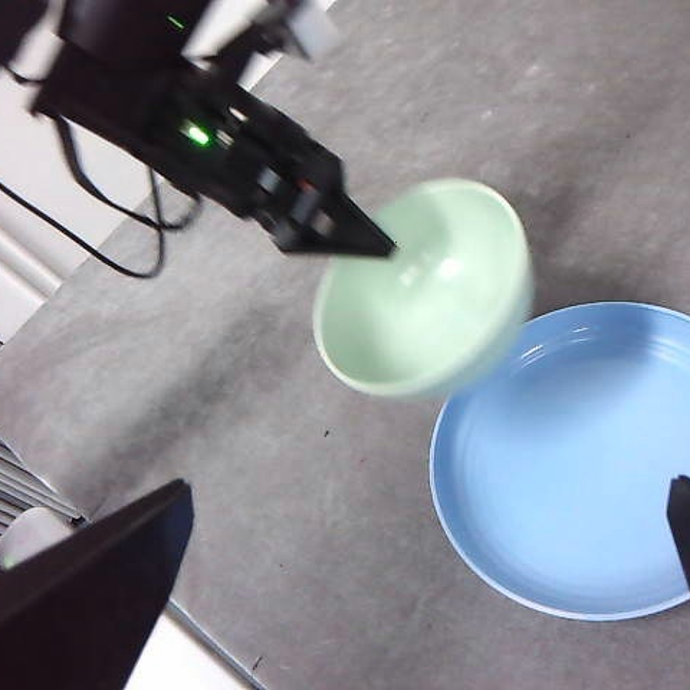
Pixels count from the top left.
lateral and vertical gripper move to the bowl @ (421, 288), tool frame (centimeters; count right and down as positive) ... [-0.6, 5.3]
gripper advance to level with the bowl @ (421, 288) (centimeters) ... 32.3
